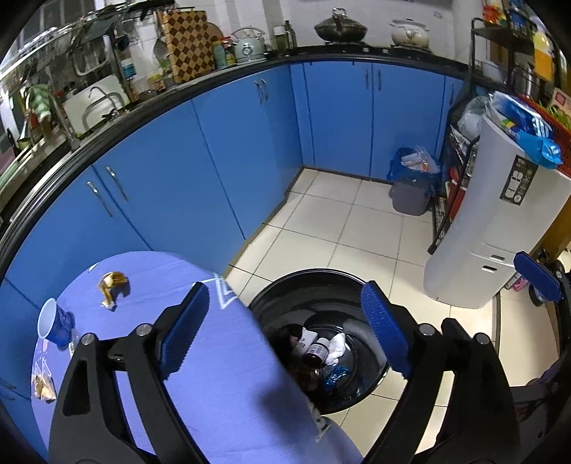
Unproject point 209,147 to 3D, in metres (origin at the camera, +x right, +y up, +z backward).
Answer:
(-0.263, 0.290, -0.705)

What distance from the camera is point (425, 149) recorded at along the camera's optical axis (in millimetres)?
958

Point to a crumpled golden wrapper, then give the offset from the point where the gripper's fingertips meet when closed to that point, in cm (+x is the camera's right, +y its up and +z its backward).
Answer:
(112, 286), offset (-27.6, -5.6, -13.6)

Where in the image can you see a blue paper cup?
(54, 325)

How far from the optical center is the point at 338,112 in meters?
1.081

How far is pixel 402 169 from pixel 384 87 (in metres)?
0.430

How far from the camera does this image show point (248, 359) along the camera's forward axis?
196 millimetres

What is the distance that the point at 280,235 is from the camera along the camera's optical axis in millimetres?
1124

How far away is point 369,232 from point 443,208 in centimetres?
48.2

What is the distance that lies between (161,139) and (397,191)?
3.586 ft

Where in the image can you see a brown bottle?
(316, 353)

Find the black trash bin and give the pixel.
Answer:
[324, 292]

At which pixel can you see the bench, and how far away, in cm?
[221,375], 18.6 cm

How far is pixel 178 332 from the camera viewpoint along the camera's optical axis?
0.076 meters

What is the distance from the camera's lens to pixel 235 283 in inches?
37.83

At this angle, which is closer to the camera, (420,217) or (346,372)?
(346,372)

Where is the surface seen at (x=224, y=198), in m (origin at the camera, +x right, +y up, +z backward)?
(-0.240, 0.126, -0.852)

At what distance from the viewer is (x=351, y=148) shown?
121.2cm

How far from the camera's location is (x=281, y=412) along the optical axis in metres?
0.154

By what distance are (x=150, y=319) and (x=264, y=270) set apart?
2.474 feet

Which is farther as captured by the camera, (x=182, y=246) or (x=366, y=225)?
(x=366, y=225)

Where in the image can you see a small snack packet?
(43,386)
